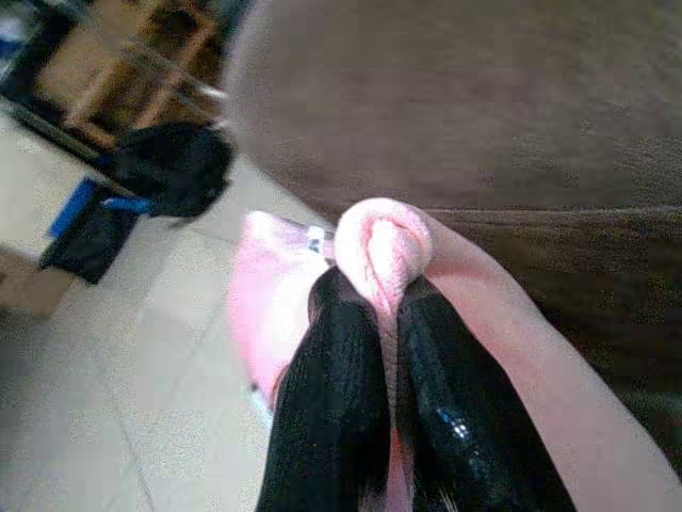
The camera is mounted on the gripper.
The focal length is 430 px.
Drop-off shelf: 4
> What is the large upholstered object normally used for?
Sitting on
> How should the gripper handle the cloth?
Grip it firmly but gently, and lift it slowly so it doesn't snag.
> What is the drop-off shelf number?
4
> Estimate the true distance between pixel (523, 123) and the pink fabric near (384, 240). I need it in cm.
8.2
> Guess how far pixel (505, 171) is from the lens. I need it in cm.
14.8
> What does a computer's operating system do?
It manages the computer's hardware and lets other programs run.
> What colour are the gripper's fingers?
Black
